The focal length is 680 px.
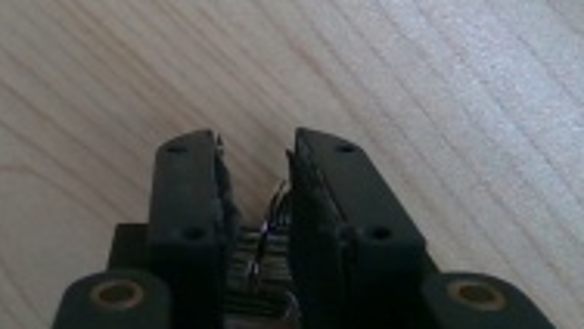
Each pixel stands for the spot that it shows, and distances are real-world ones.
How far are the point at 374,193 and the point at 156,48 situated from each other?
0.053 m

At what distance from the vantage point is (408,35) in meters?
0.120

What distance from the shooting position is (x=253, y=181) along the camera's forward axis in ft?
0.396

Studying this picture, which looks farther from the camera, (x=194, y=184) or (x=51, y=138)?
(x=51, y=138)

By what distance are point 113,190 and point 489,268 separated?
70 millimetres

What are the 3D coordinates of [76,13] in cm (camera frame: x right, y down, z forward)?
(-3.8, -2.7, 11.4)

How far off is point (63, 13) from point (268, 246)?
55 mm

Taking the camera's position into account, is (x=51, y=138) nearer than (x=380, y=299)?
No

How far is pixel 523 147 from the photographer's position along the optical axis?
125 millimetres

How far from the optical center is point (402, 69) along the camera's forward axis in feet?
0.397

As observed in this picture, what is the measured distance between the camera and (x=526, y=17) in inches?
4.78

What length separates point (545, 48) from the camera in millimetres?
123

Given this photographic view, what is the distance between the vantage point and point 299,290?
0.093 m

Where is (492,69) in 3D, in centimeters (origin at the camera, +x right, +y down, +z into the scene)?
(3.4, -1.7, 12.2)

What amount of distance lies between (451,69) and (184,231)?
2.61 inches

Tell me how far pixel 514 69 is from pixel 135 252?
0.247 feet

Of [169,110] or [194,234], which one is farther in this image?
[169,110]

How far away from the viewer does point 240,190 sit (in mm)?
117

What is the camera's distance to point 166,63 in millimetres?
117

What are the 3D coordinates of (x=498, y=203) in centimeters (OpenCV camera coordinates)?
(3.6, 0.7, 12.7)

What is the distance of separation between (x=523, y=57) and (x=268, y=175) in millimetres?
48
